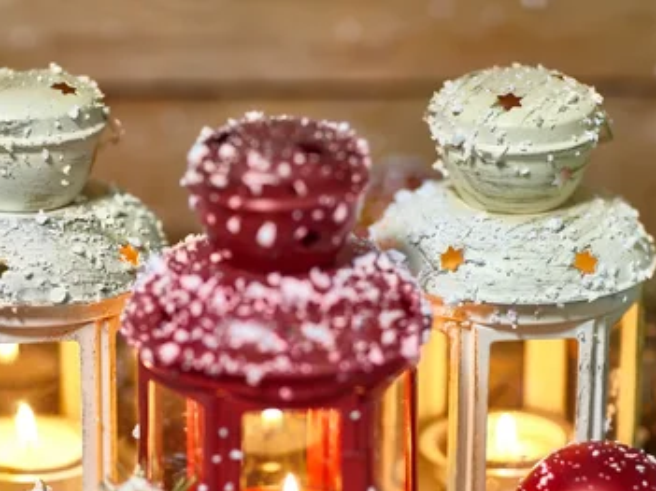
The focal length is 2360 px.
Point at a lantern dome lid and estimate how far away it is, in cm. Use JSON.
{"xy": [279, 318], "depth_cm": 84.4}
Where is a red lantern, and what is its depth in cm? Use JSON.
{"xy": [281, 370], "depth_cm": 83.6}
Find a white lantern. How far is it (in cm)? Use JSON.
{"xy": [518, 290], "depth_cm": 93.4}
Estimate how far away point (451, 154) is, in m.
0.944
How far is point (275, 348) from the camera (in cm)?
83.7
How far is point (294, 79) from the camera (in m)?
1.347
